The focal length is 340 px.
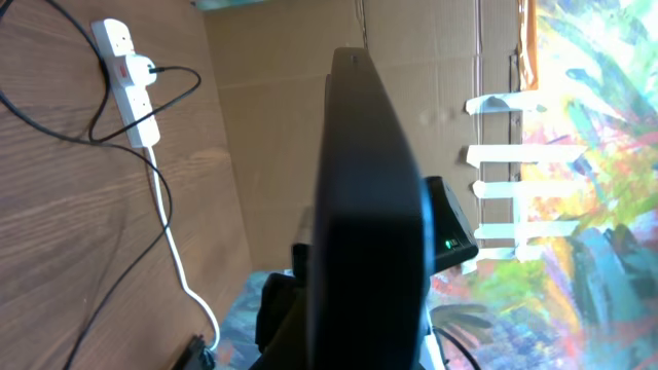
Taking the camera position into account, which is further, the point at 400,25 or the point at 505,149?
the point at 505,149

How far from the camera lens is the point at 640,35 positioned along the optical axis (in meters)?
0.89

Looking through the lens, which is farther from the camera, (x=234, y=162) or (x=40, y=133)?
(x=234, y=162)

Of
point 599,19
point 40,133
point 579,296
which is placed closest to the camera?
point 40,133

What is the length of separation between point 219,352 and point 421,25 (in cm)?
125.6

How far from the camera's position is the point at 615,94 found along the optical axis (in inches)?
36.54

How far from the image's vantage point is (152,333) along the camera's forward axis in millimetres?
580

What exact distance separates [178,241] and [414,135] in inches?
27.17

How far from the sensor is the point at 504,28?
0.90 metres

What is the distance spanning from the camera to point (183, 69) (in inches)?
30.42

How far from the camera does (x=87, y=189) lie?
0.47 metres

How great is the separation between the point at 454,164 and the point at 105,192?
2.874ft

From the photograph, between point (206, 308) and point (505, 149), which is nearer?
point (206, 308)

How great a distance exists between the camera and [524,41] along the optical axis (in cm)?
90.8

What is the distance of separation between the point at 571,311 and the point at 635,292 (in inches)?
8.00

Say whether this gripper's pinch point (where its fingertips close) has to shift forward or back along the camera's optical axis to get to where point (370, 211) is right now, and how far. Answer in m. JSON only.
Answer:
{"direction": "back", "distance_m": 0.049}

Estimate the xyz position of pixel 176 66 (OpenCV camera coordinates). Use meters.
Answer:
(-0.347, -0.270, 0.750)

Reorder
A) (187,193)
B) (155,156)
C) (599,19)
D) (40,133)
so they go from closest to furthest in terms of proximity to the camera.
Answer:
1. (40,133)
2. (155,156)
3. (187,193)
4. (599,19)

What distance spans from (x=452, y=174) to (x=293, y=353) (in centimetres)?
102.4

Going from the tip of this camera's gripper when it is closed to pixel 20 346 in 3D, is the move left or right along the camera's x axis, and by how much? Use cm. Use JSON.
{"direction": "left", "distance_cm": 33.8}

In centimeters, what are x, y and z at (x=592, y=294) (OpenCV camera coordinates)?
(85.8, 35.6, 107.9)

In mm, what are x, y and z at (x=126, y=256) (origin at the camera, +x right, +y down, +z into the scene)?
(-329, 115, 537)

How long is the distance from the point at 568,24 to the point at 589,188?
478 mm

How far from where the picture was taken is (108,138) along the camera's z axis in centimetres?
52.0

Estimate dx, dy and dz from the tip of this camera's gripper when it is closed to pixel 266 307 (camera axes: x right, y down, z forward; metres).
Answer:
(-0.038, 0.043, 0.113)

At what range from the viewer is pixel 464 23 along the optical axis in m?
0.91

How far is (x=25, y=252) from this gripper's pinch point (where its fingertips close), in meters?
0.45
